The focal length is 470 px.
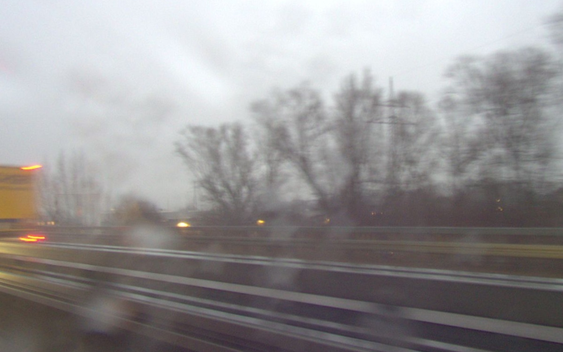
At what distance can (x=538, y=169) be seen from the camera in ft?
102

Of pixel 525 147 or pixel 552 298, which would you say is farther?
pixel 525 147

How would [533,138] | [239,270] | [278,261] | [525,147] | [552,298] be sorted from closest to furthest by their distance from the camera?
[552,298] → [239,270] → [278,261] → [533,138] → [525,147]

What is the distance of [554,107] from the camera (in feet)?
97.9

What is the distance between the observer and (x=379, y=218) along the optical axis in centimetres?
1956

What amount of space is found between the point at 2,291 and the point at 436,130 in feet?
149

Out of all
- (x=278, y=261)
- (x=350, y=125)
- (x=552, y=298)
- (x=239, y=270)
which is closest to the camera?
(x=552, y=298)

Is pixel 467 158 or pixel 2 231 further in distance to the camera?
pixel 467 158

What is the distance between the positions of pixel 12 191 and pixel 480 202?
1896cm

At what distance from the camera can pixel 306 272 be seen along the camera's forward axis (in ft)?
41.9

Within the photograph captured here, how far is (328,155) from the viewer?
38.9 m

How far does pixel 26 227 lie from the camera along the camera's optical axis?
1962 centimetres

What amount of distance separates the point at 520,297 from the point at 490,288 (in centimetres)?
74

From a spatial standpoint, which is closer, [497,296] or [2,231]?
[497,296]

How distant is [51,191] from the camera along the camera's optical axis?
2055cm

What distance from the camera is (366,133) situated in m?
46.6

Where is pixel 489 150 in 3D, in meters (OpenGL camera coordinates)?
(14.68, 1.72, -32.35)

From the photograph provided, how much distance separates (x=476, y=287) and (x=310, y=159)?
29.9m

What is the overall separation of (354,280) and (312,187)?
1138 inches

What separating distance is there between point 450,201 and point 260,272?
34.7ft

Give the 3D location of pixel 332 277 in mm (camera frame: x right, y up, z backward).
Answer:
(1281, -2449, -11464)

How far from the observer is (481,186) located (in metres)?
18.9

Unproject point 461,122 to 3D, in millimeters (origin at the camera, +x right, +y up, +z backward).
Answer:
(18367, 5266, -47191)
